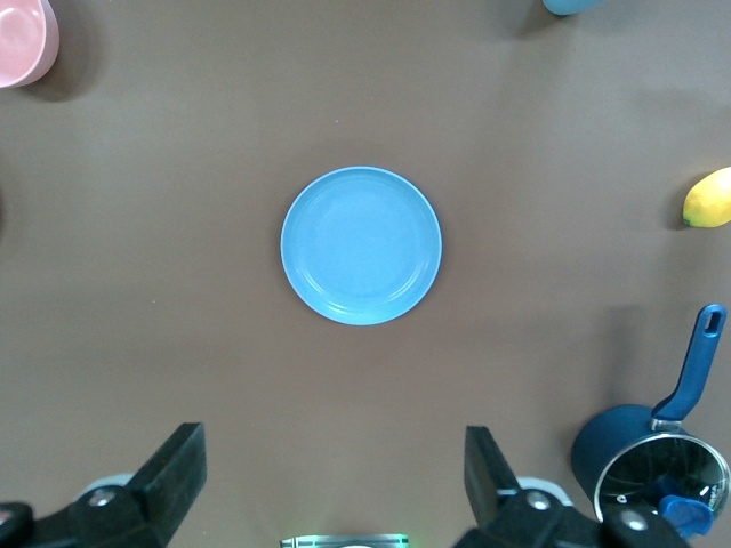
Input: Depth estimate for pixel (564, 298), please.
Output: 58.8cm
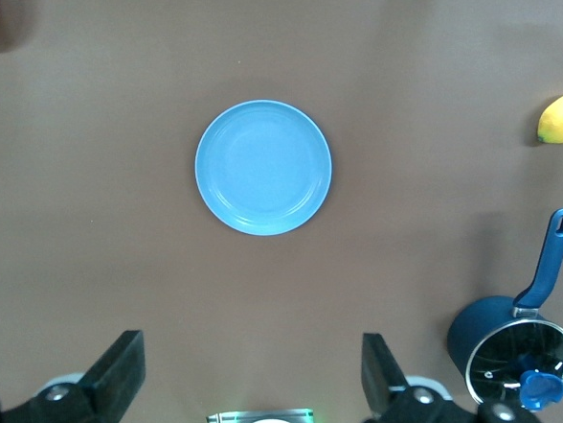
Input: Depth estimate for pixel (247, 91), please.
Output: 53.2cm
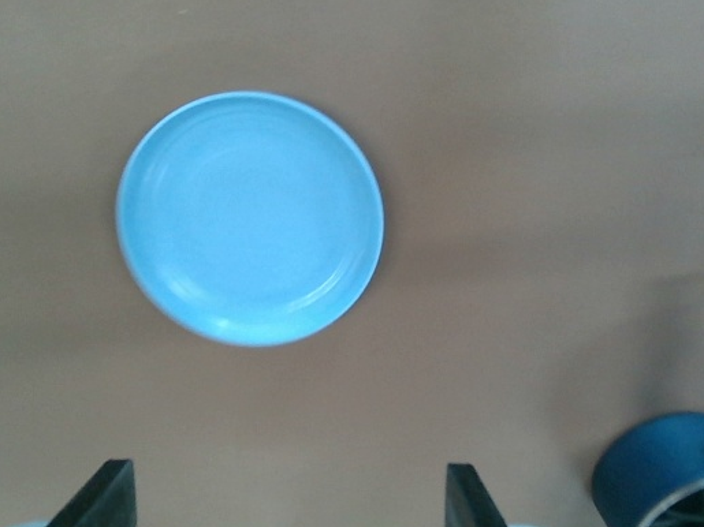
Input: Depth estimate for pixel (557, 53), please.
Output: 38.8cm
